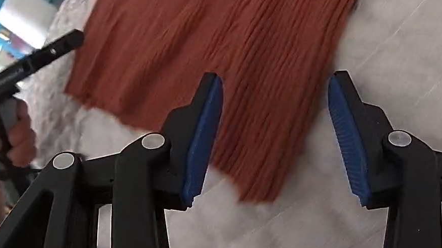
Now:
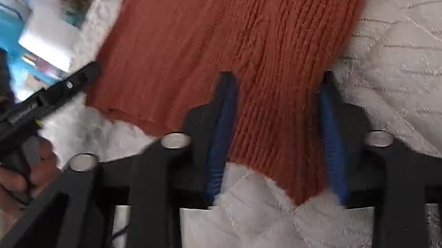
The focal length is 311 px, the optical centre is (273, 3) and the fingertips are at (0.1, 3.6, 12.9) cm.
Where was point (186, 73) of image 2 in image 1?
[161, 68]
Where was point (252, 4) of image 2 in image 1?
[231, 7]
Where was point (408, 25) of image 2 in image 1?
[396, 50]
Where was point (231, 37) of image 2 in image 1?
[206, 39]
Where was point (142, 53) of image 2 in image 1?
[120, 41]
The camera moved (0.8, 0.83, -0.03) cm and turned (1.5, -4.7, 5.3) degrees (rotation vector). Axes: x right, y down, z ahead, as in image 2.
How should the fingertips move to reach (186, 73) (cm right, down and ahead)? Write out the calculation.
Match in image 1: (161, 68)
Lens distortion: too large to triangulate
Depth by eye ≈ 18.5 cm
Right of the camera ≈ -5.4 cm
Down from the camera ≈ 4.3 cm
Offset = (right, down, depth) - fingertips = (-5.4, 4.3, 18.5) - (0.1, 3.6, 12.9) = (-5.5, 0.7, 5.6) cm
Would closing now pinch that exact spot? no
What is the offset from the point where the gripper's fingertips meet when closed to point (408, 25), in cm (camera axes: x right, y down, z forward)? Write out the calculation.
Match in image 1: (396, 50)
Lens distortion: significant, but it mostly cancels in the depth
With the camera's turn undone = (396, 50) rotated by (-1.5, 4.7, -5.3) degrees = (432, 47)
Disparity in x = 432 - 408 = 24 px
Pixels from centre = 432 - 273 = 159 px
Depth = (focal length × move right - pixels from centre × move ahead) / disparity = (311 × 0.8 - 159 × (-0.03)) / 24 = (248.8 - (-4.77)) / 24 = 253.57 / 24 = 10.6 cm
Right of the camera ≈ 5.0 cm
Down from the camera ≈ 0.8 cm
Offset = (right, down, depth) - fingertips = (5.0, 0.8, 10.6) - (0.1, 3.6, 12.9) = (4.9, -2.8, -2.3) cm
Would closing now pinch that exact spot? no
